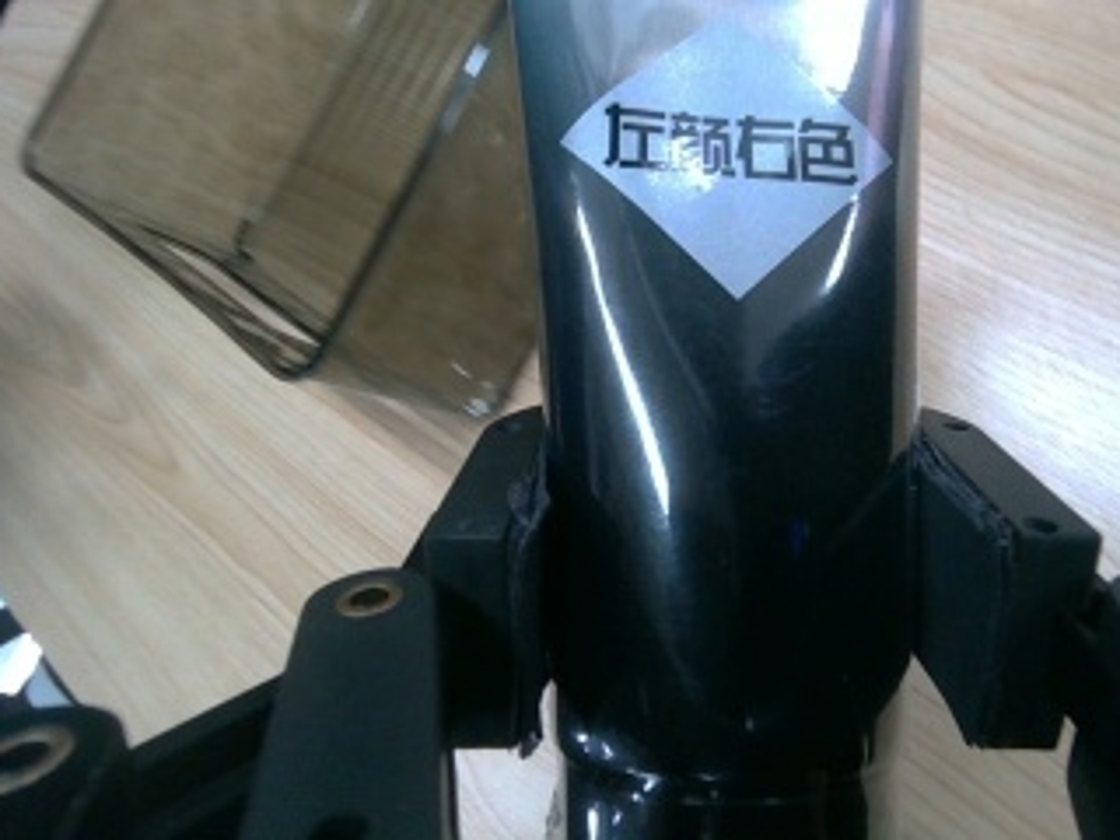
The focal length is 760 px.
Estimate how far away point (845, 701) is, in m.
0.075
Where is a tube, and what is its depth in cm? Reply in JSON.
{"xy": [719, 159], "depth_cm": 7.2}
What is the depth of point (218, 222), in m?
0.293
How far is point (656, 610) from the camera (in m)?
0.074
